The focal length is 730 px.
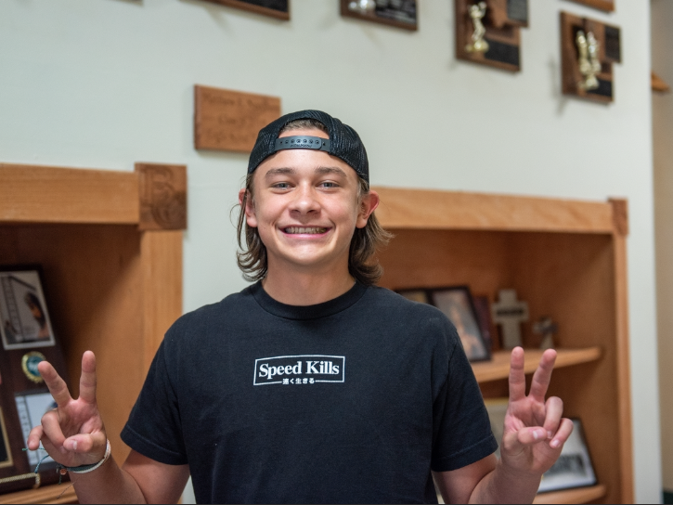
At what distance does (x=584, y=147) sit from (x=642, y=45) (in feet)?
1.56

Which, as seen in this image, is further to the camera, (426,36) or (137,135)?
(426,36)

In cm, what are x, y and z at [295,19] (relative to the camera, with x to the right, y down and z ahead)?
(-10, -55, 171)

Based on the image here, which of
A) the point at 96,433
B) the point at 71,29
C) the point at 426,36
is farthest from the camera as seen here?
the point at 426,36

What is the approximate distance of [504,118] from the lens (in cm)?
218

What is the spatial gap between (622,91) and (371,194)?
1634mm

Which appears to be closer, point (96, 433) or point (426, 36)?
point (96, 433)

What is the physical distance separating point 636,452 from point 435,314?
1663 mm

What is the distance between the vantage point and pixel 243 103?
1.60 meters

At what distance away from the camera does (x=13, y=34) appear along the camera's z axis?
1.31m

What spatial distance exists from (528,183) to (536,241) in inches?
18.3

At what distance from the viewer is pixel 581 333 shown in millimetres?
2535

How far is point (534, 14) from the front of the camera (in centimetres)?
227

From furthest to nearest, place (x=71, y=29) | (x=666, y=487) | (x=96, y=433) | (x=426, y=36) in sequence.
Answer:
1. (x=666, y=487)
2. (x=426, y=36)
3. (x=71, y=29)
4. (x=96, y=433)

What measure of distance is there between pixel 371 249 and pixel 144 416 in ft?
1.53

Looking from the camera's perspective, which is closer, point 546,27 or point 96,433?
point 96,433

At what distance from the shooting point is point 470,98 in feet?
6.87

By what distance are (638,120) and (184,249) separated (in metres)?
1.75

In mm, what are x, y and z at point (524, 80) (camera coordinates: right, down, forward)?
(570, -523, 2236)

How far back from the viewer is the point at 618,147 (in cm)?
250

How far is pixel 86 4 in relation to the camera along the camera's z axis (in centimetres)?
139

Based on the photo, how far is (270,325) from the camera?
113cm

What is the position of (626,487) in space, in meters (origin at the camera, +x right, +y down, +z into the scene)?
(0.95, 0.77, 2.43)
